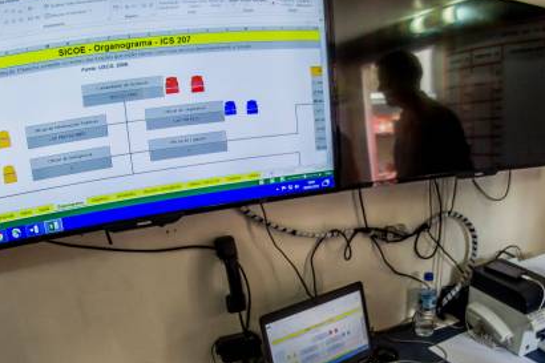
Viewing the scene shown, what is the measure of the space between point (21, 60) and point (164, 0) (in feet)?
1.27

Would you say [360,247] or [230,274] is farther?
[360,247]

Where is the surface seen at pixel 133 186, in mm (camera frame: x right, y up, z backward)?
(-383, -26, -1475)

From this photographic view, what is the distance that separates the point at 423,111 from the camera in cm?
172

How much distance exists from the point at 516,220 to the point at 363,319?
98cm

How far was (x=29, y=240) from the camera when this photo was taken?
4.63 feet

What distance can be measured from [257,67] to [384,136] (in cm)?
47

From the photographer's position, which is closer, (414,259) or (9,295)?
(9,295)

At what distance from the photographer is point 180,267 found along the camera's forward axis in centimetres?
172

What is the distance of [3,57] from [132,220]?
49 cm

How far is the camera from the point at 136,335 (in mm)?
1714

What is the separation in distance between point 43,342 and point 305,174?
3.26ft

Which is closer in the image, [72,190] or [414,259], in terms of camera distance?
[72,190]

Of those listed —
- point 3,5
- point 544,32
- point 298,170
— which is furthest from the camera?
point 544,32

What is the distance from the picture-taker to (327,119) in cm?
163

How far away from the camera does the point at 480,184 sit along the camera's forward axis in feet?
6.95

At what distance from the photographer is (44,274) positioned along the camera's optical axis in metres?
1.60

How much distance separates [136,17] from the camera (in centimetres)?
144

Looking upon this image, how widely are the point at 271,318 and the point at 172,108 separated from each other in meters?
0.68

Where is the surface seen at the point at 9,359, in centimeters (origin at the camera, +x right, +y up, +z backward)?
(-83, -57, -161)

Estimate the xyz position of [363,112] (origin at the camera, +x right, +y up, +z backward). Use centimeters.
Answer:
(30, 21, -166)

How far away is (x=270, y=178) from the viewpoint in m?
1.59

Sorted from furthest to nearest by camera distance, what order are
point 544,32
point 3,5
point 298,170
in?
point 544,32
point 298,170
point 3,5
